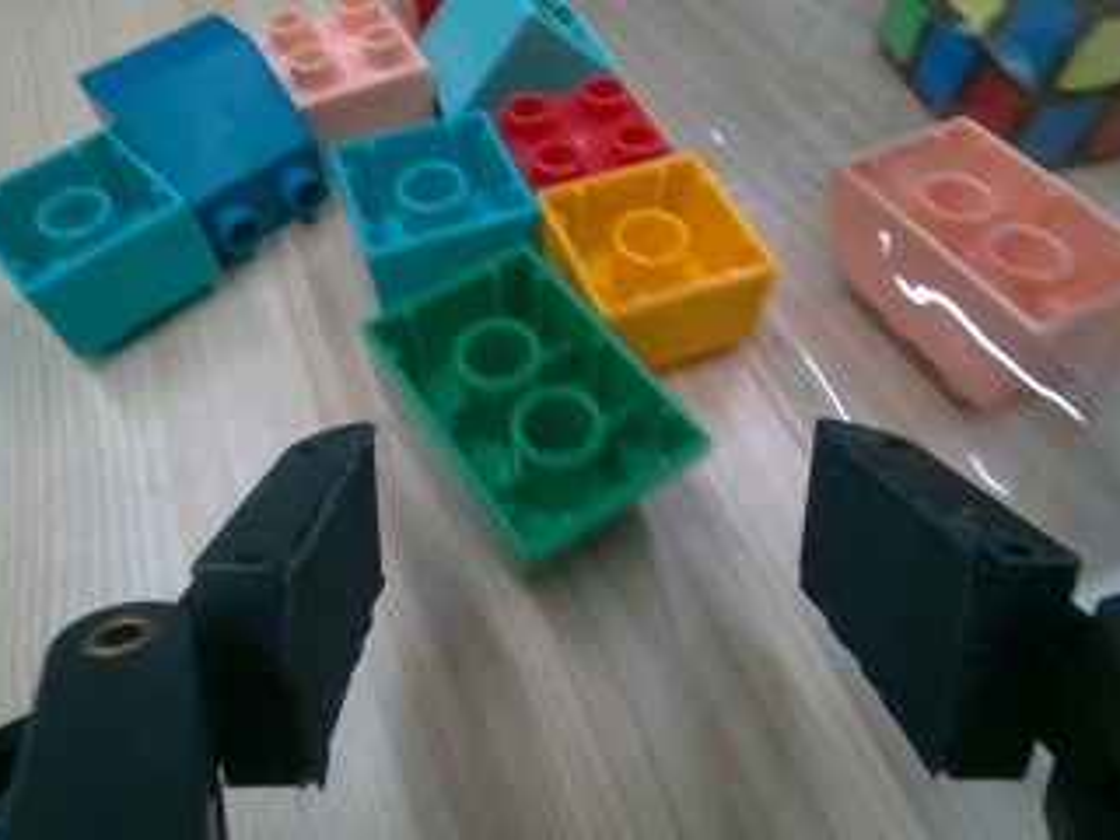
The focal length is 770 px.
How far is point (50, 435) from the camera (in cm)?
13.9
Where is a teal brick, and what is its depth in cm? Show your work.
Position in the image: (432, 201)
Edge pixels: (354, 228), (516, 171)
Apparent size = sqrt((516 - 354)^2 + (228 - 171)^2) = 172 px
True size: about 3.1 cm
Depth = focal length * true size / apparent size = 770 * 3.1 / 172 = 13.9 cm
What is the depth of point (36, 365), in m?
0.148
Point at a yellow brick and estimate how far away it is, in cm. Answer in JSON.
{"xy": [652, 253], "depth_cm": 13.9}
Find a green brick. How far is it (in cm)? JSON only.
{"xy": [537, 404], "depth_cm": 11.1}
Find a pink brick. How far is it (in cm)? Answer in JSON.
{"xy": [995, 264], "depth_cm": 12.4}
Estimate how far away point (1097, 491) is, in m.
0.126
